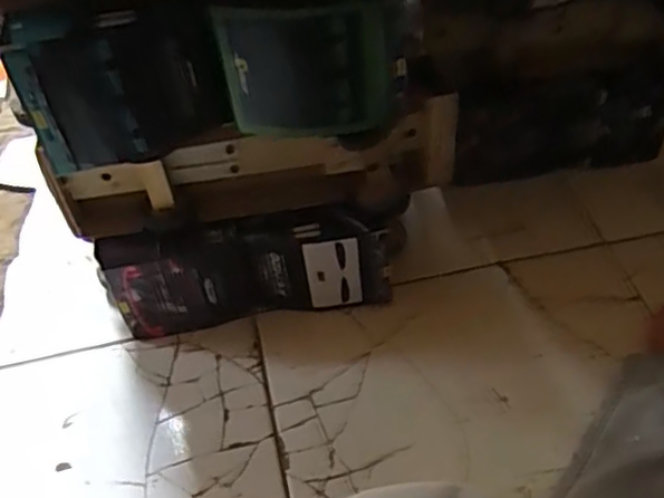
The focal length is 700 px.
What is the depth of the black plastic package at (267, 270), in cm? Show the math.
Opposite edges: (102, 286), (404, 239)
Real size ~ 30.5 cm
Size in the image = sqrt((404 - 102)**2 + (286 - 239)**2) = 306 px
Distance = focal length * real size / size in the image = 700 * 30.5 / 306 = 69.8 cm
